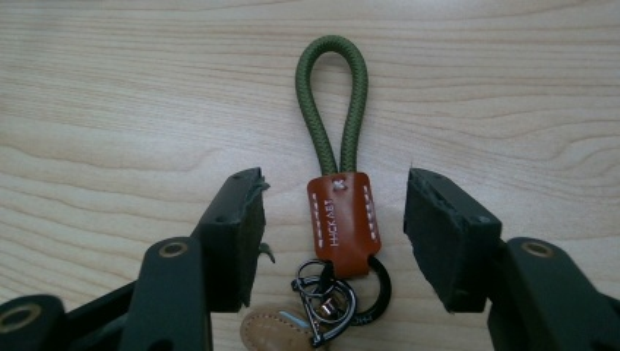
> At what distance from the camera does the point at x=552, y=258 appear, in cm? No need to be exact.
Around 6 centimetres.
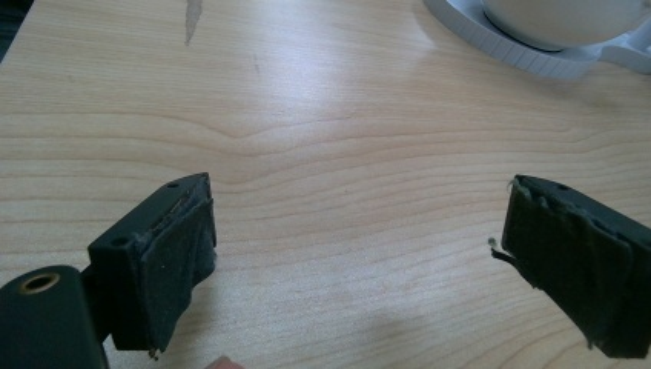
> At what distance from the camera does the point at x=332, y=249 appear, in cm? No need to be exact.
Around 12 centimetres.
